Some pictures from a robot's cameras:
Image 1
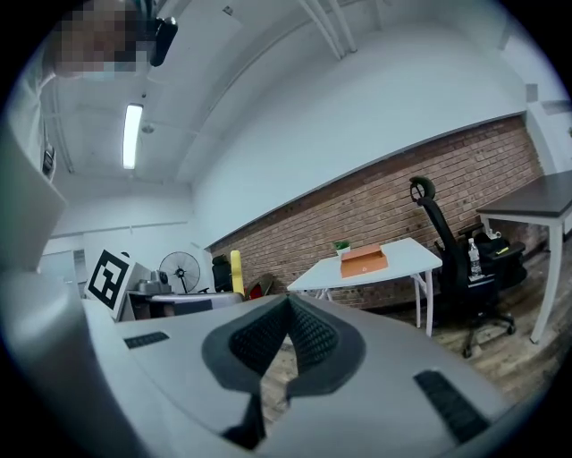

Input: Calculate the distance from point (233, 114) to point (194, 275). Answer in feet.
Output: Around 10ft.
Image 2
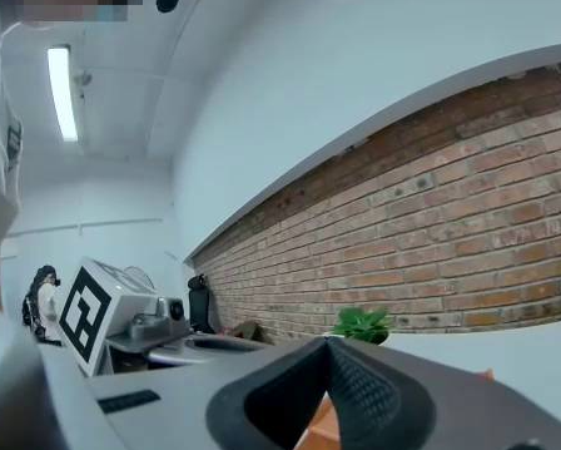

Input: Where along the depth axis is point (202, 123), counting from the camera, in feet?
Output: Around 6ft.
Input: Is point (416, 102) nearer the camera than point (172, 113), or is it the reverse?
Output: Point (416, 102).
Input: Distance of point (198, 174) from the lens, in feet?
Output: Around 6ft.
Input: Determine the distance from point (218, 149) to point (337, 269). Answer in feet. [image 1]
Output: Around 9ft.
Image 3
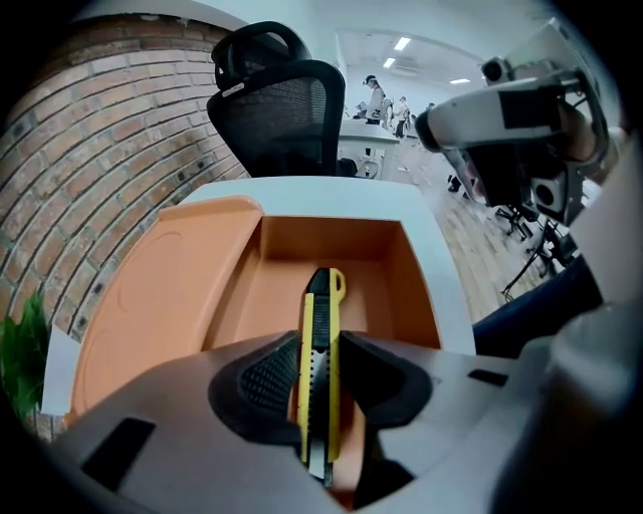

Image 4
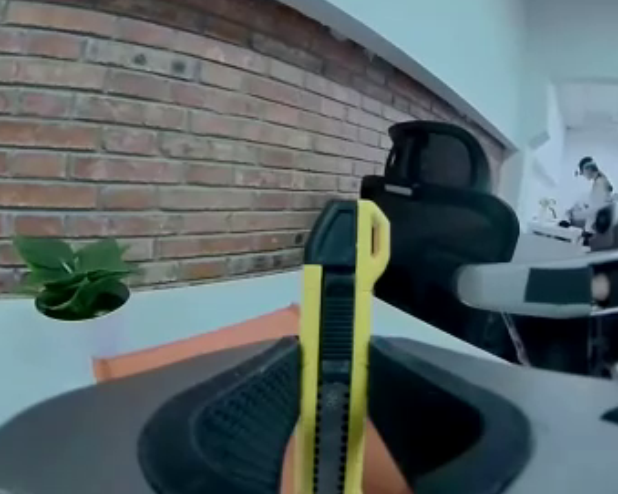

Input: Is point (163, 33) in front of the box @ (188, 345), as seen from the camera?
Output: No.
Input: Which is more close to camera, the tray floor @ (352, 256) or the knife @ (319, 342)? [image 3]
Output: The knife.
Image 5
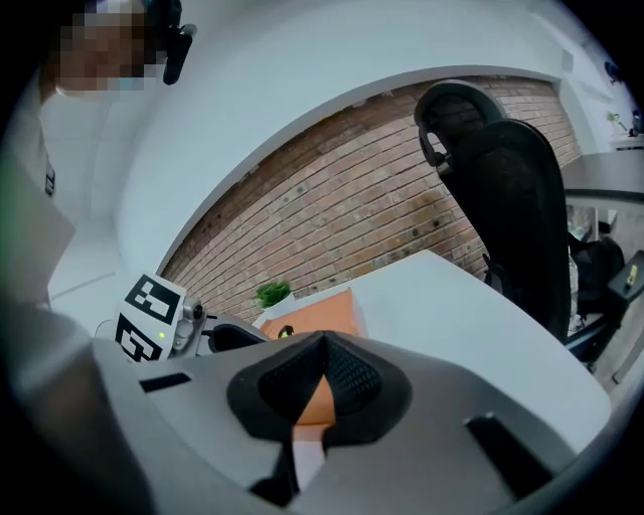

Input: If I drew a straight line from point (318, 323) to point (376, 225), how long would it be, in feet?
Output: Around 2ft.
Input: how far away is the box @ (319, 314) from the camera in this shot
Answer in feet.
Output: Around 1ft.
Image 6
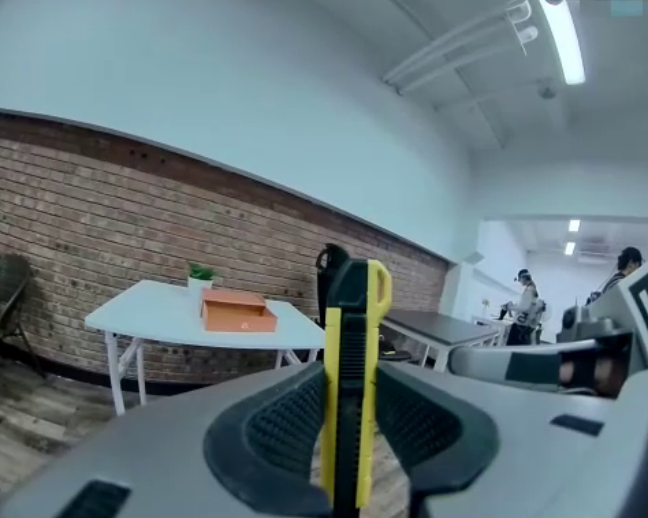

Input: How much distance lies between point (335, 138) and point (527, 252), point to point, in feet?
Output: Around 21ft.
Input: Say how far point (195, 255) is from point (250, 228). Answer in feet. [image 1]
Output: Around 6ft.
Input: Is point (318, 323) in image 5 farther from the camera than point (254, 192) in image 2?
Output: No.
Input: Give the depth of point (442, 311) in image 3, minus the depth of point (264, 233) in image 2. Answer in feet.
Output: -4ft.
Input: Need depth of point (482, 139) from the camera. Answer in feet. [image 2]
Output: Around 1ft.
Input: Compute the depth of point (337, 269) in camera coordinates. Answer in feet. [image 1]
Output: Around 3ft.
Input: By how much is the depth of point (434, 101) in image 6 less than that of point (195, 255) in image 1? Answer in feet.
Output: 3ft.
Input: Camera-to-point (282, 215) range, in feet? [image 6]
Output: Around 5ft.
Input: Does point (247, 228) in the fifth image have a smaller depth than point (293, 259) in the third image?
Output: No.
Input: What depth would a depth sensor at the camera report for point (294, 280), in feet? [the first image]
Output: Around 5ft.
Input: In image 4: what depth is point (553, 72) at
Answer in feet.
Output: Around 5ft.
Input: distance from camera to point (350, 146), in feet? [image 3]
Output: Around 3ft.
